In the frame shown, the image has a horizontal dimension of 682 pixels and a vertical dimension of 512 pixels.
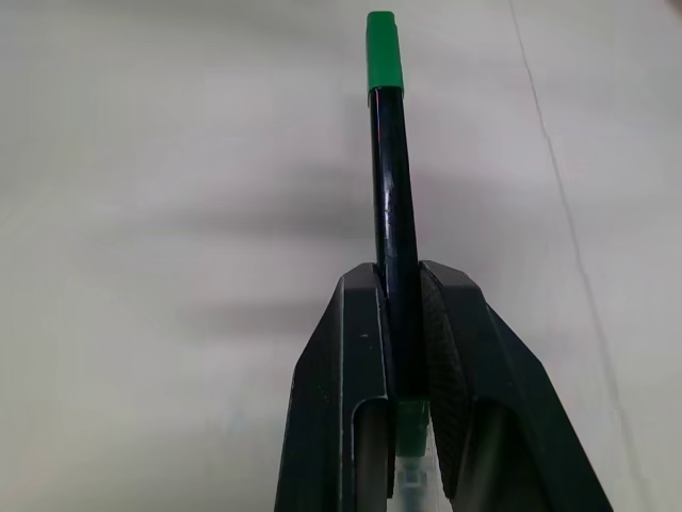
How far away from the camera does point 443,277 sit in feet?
0.261

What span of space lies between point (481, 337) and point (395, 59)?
82 mm

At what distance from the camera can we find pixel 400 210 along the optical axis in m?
0.097

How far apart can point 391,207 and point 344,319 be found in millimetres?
37

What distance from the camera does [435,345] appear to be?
75 mm

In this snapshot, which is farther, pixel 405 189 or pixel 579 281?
pixel 579 281

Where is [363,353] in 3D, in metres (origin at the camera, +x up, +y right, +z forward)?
(-0.015, 0.004, 0.064)

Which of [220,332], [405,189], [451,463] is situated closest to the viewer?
[451,463]

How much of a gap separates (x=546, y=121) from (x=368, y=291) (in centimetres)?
22.8

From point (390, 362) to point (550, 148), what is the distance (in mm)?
225

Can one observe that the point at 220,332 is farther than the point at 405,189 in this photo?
Yes

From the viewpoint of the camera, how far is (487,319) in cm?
6.9

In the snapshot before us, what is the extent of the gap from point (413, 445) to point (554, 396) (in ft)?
0.114

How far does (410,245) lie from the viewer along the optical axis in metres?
0.094

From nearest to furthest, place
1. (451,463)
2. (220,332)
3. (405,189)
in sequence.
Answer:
1. (451,463)
2. (405,189)
3. (220,332)

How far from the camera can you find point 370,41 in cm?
11.7

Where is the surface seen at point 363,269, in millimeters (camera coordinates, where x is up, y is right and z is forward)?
(-3, 6, 91)

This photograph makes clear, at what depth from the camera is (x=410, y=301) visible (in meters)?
0.087

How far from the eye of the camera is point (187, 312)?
16.2 centimetres

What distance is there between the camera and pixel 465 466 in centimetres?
6.4

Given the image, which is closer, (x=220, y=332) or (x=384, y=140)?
(x=384, y=140)

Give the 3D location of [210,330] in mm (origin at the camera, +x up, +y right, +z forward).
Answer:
(-29, -48, 162)
